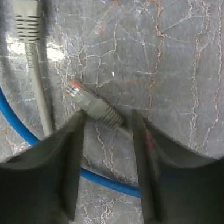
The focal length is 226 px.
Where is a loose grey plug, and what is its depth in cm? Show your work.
Location: (92, 104)
Endpoints: (67, 86), (122, 127)
Size in pixels = sqrt((122 - 67)^2 + (127 - 86)^2) = 69 px
True size ≈ 4.6 cm
Distance from the camera = focal length * true size / size in pixels = 226 * 4.6 / 69 = 15.1 cm
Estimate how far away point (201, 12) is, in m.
0.134
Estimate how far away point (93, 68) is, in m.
0.143
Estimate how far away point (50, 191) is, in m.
0.065
